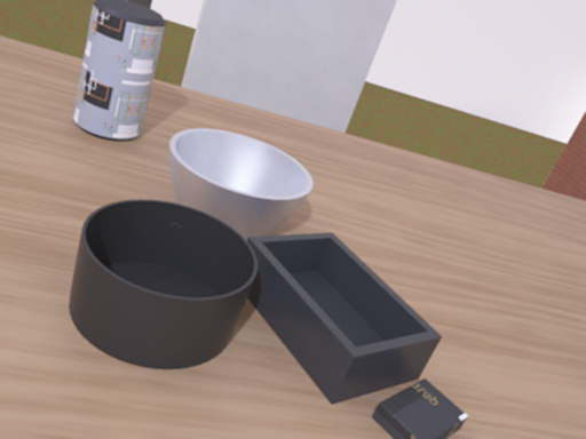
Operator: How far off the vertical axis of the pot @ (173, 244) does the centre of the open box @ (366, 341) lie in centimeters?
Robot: around 12.1 cm
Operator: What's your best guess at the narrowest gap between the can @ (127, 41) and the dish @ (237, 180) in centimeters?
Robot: around 7.8 cm
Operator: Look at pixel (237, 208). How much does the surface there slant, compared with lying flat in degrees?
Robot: around 73°
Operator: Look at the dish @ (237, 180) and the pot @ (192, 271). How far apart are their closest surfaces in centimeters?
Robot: around 4.6 cm
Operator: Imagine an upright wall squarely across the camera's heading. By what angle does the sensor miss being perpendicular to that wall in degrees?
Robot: around 64°
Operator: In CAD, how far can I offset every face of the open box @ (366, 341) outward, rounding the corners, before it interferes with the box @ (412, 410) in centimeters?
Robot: around 0.9 cm
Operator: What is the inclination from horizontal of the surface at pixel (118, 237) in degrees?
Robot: around 89°
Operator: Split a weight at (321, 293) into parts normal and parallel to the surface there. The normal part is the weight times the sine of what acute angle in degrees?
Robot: around 90°
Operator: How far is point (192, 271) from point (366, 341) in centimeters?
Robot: around 13.3 cm
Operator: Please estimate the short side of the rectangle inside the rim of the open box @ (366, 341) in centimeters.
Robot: around 6.7 cm
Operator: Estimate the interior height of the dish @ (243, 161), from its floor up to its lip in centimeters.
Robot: around 4.9 cm
